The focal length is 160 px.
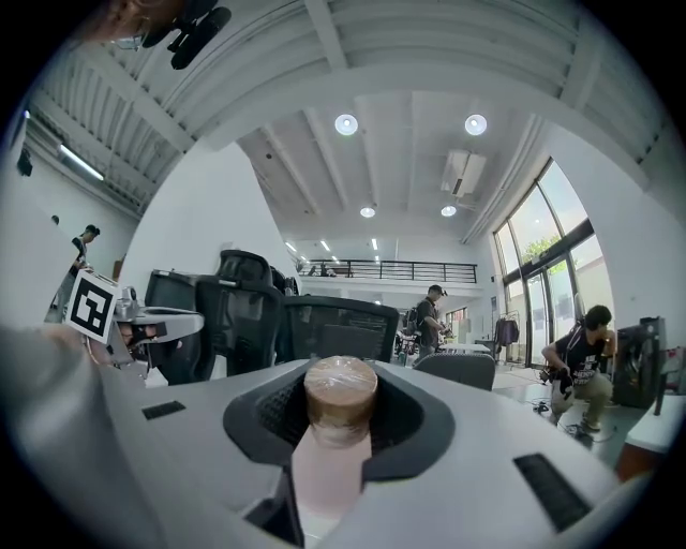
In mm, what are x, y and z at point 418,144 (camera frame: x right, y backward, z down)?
(2080, -3541, -3735)

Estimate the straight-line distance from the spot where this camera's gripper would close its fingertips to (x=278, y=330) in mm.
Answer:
717

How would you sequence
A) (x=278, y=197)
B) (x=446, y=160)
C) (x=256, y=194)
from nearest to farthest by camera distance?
(x=256, y=194) → (x=446, y=160) → (x=278, y=197)

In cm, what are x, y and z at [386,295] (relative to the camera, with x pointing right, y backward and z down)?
(164.9, -621.0, 72.2)

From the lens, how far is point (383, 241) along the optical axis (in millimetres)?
6577

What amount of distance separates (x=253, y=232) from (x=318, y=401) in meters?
3.323

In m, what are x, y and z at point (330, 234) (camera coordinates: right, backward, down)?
(-0.594, -6.808, -1.846)

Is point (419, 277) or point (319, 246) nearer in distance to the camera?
point (419, 277)

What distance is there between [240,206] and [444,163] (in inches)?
216.35

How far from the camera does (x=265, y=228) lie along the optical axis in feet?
10.383

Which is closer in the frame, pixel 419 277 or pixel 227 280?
pixel 227 280

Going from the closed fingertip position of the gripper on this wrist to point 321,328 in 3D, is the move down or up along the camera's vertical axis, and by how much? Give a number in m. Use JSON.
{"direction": "down", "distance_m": 0.153}

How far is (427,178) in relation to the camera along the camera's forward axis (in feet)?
14.812

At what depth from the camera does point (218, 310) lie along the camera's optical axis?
0.689 metres

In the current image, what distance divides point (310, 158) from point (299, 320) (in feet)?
19.030

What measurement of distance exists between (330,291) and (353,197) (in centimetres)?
395.6

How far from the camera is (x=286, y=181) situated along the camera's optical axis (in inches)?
215.72

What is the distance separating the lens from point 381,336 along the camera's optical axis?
1.901 feet

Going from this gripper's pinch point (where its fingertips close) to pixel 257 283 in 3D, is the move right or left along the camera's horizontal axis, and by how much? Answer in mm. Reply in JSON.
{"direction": "left", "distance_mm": 391}

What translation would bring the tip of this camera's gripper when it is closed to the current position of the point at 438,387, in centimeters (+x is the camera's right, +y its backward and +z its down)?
(5.2, 4.5, -0.1)

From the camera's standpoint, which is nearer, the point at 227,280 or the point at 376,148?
the point at 227,280

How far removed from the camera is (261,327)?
0.710 meters

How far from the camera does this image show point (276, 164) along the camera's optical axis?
473.9 centimetres

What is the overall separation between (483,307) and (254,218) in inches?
287.61

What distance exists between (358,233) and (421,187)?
9.837ft

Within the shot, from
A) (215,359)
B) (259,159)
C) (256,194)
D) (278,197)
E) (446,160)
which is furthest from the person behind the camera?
(278,197)

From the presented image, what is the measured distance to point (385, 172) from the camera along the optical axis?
187.02 inches
